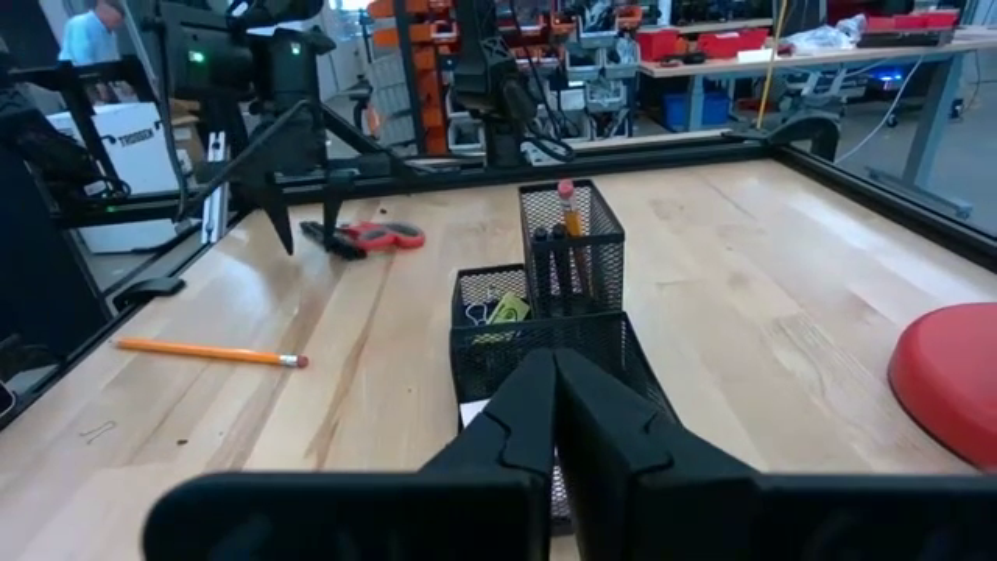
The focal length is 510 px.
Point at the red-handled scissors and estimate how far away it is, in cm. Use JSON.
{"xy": [376, 236], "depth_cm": 54.0}
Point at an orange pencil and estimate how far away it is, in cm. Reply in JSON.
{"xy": [130, 343], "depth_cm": 39.9}
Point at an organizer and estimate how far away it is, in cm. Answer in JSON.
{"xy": [589, 295], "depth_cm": 28.7}
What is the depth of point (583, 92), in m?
1.999
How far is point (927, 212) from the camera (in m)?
0.445
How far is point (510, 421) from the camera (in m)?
0.070
